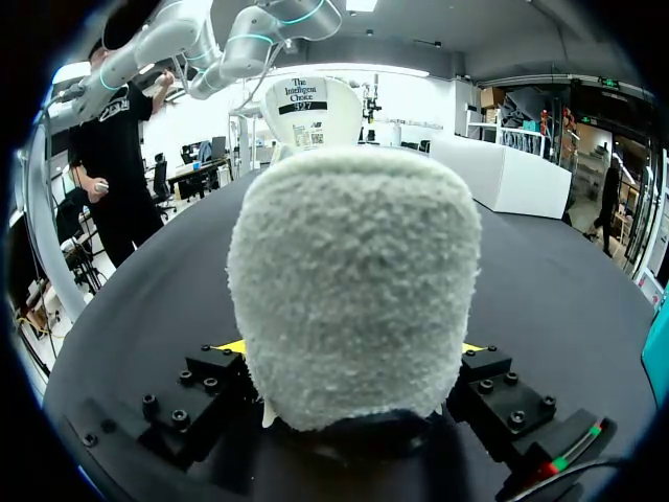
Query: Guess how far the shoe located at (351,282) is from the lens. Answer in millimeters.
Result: About 45 mm
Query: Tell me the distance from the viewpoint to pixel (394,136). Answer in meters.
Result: About 3.369 m
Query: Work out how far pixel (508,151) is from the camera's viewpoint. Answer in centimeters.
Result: About 30.7 cm
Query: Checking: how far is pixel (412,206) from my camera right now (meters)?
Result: About 0.043 m
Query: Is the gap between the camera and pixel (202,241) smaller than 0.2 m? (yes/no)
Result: No
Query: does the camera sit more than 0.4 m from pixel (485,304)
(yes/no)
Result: No
